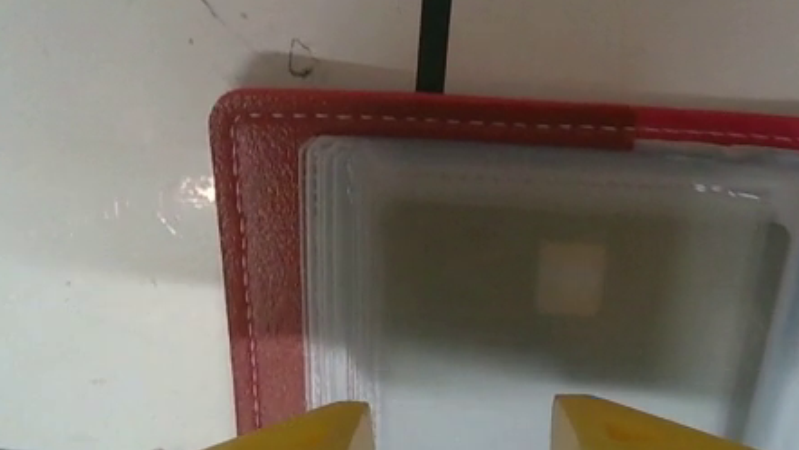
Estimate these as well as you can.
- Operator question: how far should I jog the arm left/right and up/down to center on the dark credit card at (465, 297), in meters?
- 0.001 meters right, 0.009 meters up
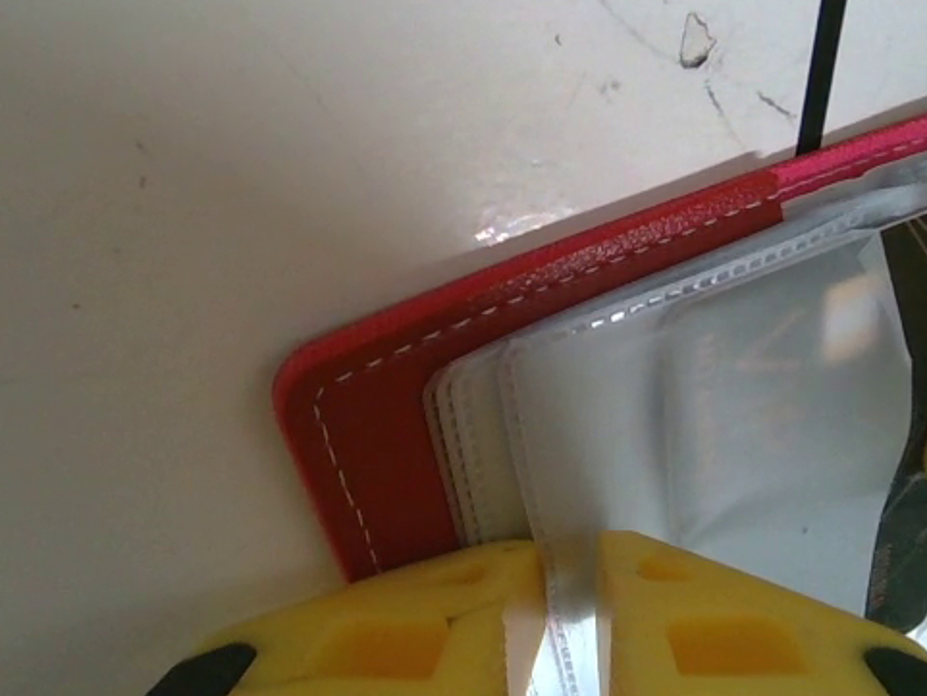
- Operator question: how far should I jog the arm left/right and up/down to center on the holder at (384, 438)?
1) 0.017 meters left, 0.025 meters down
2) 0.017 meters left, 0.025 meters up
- 2)
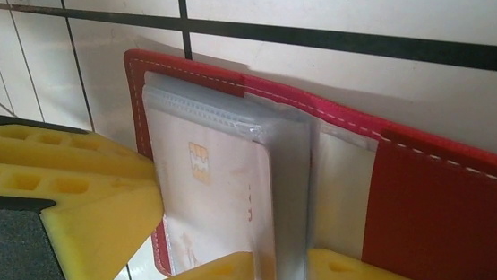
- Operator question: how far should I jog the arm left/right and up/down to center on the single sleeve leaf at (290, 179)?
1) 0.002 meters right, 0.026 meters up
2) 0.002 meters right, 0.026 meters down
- 1)
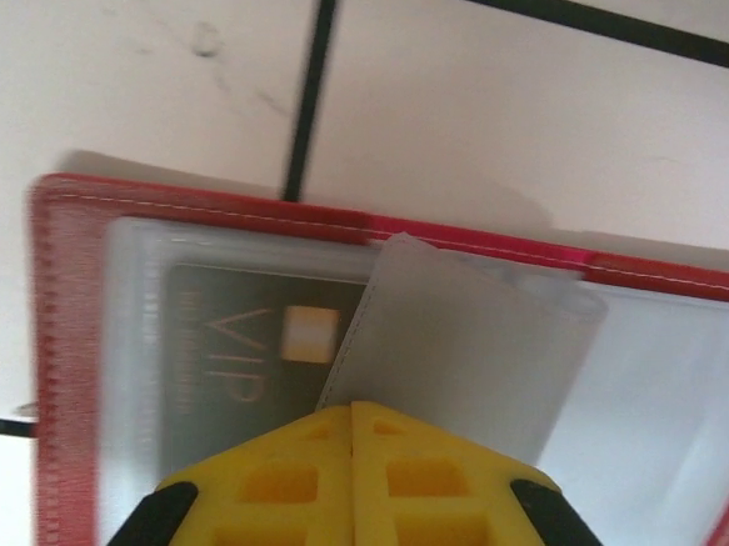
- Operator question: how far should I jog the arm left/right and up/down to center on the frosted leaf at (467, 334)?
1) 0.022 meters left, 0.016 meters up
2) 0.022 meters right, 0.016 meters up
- 2)
